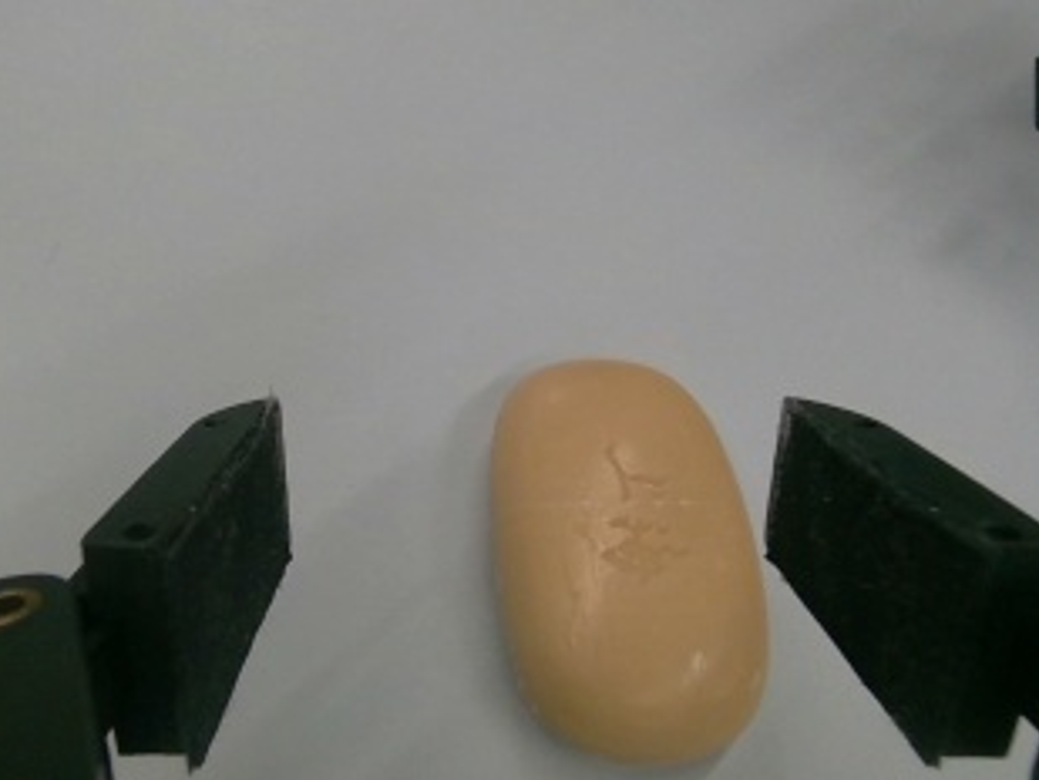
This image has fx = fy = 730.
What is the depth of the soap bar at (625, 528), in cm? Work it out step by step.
True span ≈ 8.8 cm
Opposite edges: (611, 361), (645, 760)
Apparent span = √((645 - 611)² + (760 - 361)²) = 400 px
Distance from the camera = focal length · true span / apparent span = 730 · 8.8 / 400 = 16.1 cm
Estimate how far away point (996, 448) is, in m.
0.202
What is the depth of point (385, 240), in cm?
22.3
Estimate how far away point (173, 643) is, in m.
0.068
